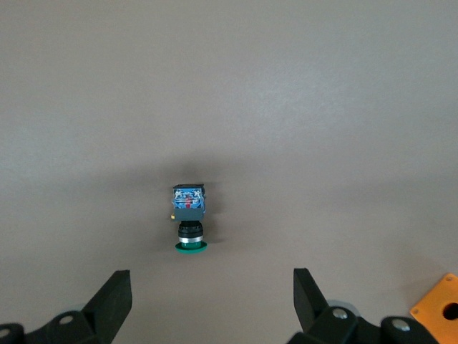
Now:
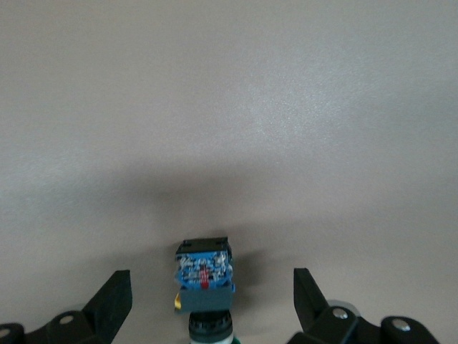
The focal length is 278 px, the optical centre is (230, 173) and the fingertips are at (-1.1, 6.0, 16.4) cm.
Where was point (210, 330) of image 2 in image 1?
[189, 231]
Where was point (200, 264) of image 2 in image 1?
[186, 194]
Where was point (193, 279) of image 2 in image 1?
[182, 202]
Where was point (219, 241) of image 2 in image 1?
[198, 185]
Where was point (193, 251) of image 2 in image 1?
[182, 187]
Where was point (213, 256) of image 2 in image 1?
[193, 190]
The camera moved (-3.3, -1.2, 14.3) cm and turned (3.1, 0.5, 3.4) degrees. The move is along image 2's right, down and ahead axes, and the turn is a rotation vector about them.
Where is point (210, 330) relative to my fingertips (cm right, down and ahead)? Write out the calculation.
Same point in image 1: (189, 231)
Lens distortion: small
Corrected for the turn = (189, 231) rotated by (-3.1, -0.5, -3.4) degrees = (190, 249)
Parallax in y = 249 - 330 = -81 px
Pixels from centre = 249 - 173 = 76 px
Depth = (focal length · move down - pixels from centre · move ahead) / parallax = (278 · (-1.2) - 76 · 14.3) / (-81) = (-333.6 - 1086.8) / (-81) = -1420.4 / (-81) = 17.5 cm
Right of the camera = (x - centre x) · depth / focal length = (210 - 230) · 17.5 / 278 = -1.3 cm
Down from the camera = (y - centre y) · depth / focal length = (330 - 173) · 17.5 / 278 = 9.9 cm
From the fingertips = (right, down, depth) - fingertips = (-1.3, 9.9, 17.5) - (-1.1, 6.0, 16.4) = (-0.2, 3.9, 1.1) cm
Between the fingers? no
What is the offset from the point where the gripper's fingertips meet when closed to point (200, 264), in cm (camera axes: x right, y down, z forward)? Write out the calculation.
Same point in image 1: (186, 194)
Lens distortion: small
Corrected for the turn = (186, 194) rotated by (-3.1, -0.5, -3.4) degrees = (185, 212)
Parallax in y = 212 - 264 = -52 px
Pixels from centre = 212 - 173 = 39 px
Depth = (focal length · move down - pixels from centre · move ahead) / parallax = (278 · (-1.2) - 39 · 14.3) / (-52) = (-333.6 - 557.7) / (-52) = -891.3 / (-52) = 17.1 cm
Right of the camera = (x - centre x) · depth / focal length = (200 - 230) · 17.1 / 278 = -1.8 cm
Down from the camera = (y - centre y) · depth / focal length = (264 - 173) · 17.1 / 278 = 5.6 cm
From the fingertips = (right, down, depth) - fingertips = (-1.8, 5.6, 17.1) - (-1.1, 6.0, 16.4) = (-0.7, -0.4, 0.7) cm
Between the fingers? maybe
